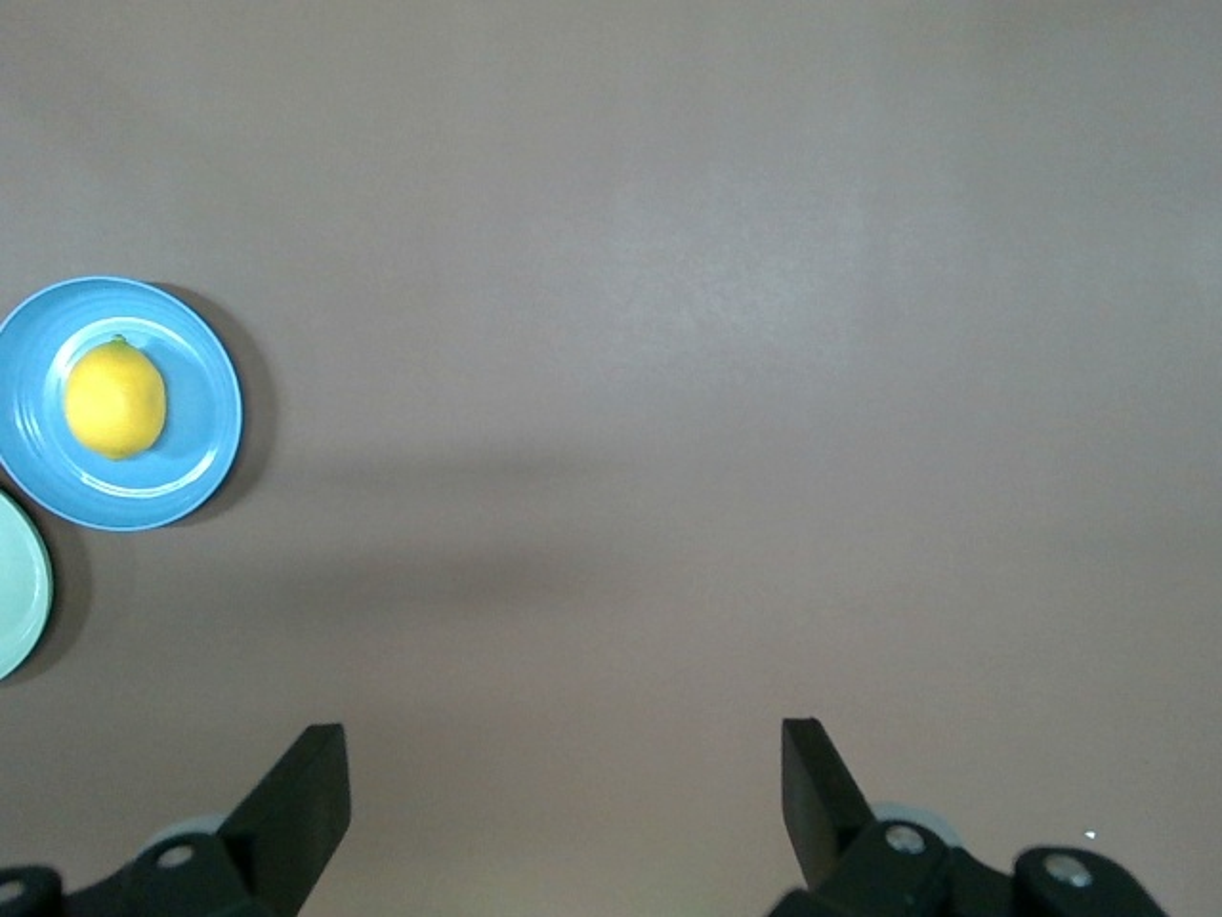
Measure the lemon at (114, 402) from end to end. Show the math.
Real size ~ 7.5 cm
Edge pixels: (78, 439), (154, 364)
Apparent size = sqrt((154 - 78)**2 + (439 - 364)**2) = 107 px
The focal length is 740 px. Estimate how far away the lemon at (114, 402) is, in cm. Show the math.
Distance from the camera = focal length * real size / apparent size = 740 * 7.5 / 107 = 51.9 cm
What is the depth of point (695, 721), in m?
0.634
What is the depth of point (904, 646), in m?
0.628
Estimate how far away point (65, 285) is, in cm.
55.3
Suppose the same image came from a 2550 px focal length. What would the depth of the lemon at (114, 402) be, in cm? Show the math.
Distance from the camera = focal length * real size / apparent size = 2550 * 7.5 / 107 = 178.7 cm
